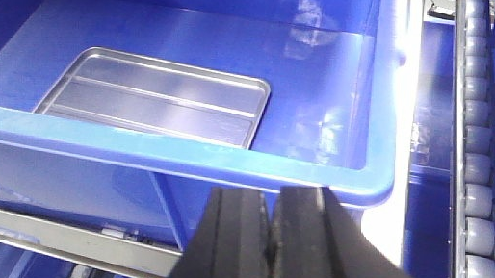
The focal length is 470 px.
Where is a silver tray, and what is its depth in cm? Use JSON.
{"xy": [116, 88], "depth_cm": 53.4}
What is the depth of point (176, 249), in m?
0.41
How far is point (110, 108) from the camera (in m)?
0.52
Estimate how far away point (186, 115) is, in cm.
50.6
